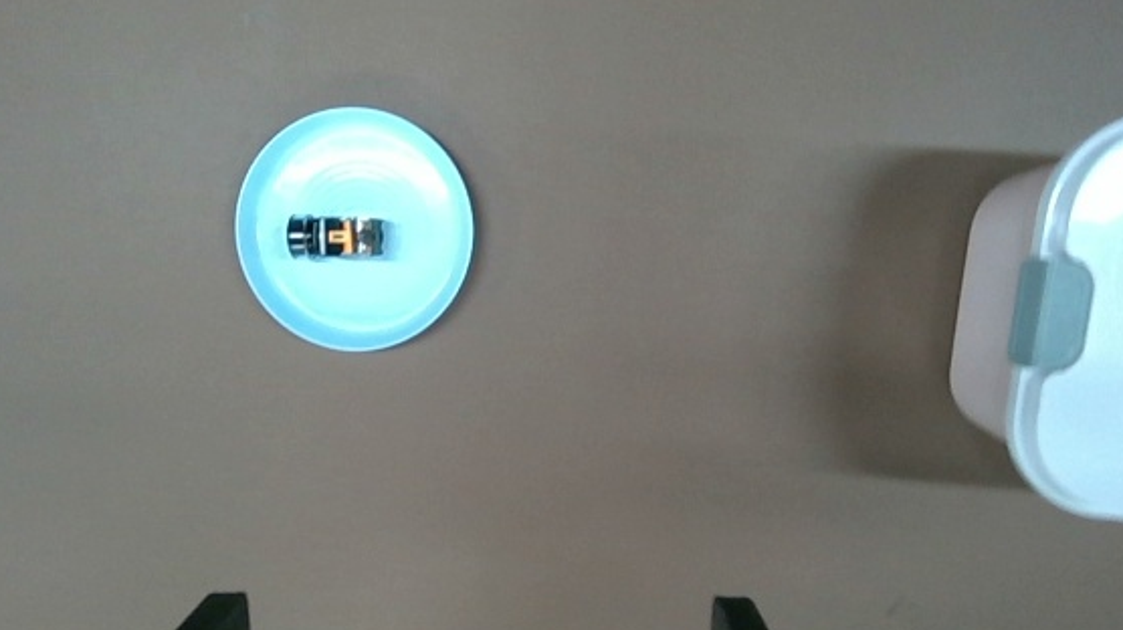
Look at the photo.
Depth estimate for the blue plate, please. In cm, please.
=> 60.1 centimetres
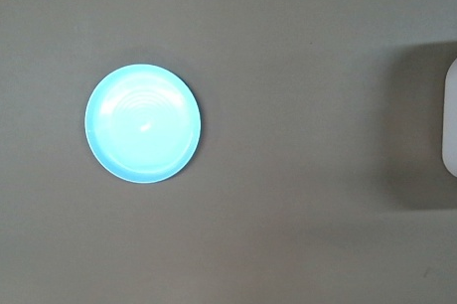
Depth estimate for the blue plate, please. In cm, please.
=> 61.2 centimetres
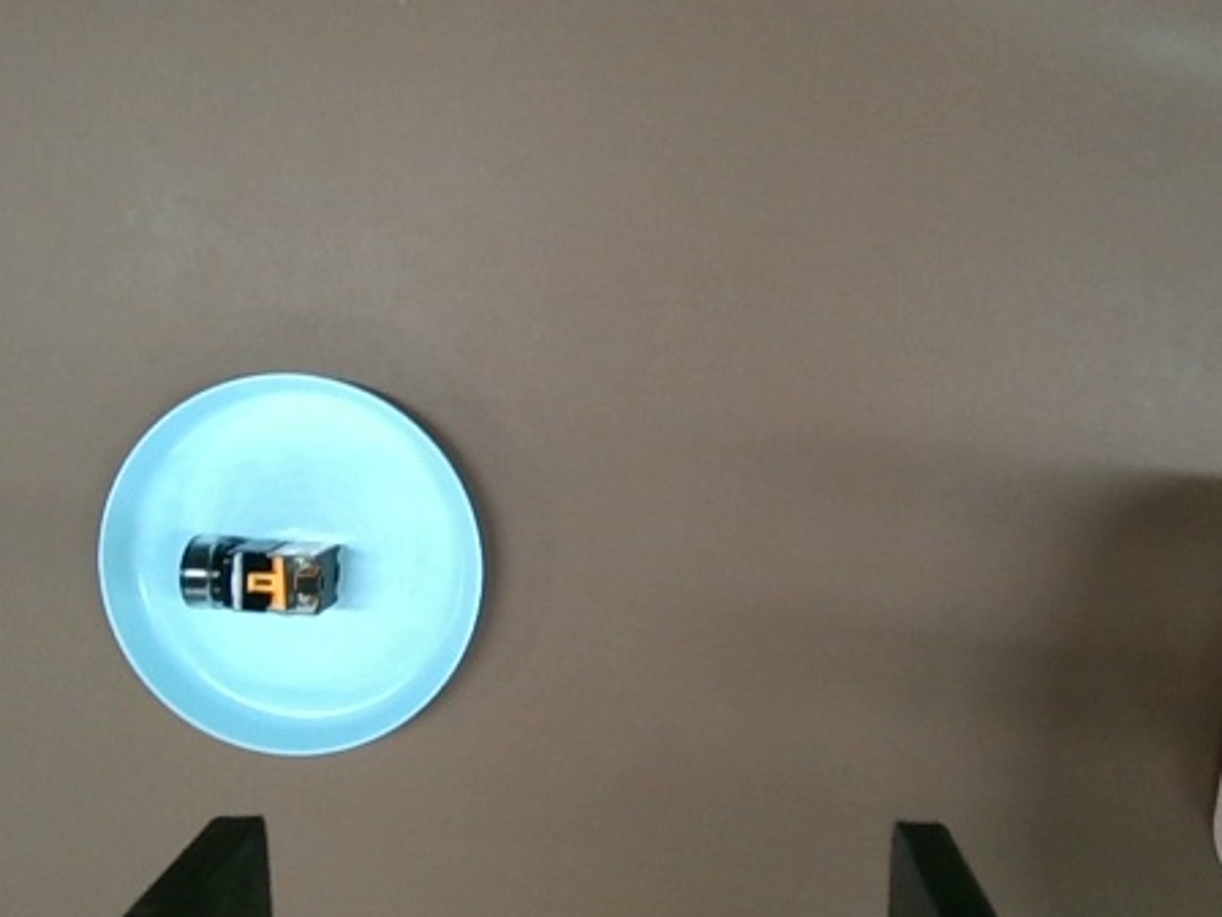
Depth estimate for the blue plate, please. In cm, please.
=> 50.8 centimetres
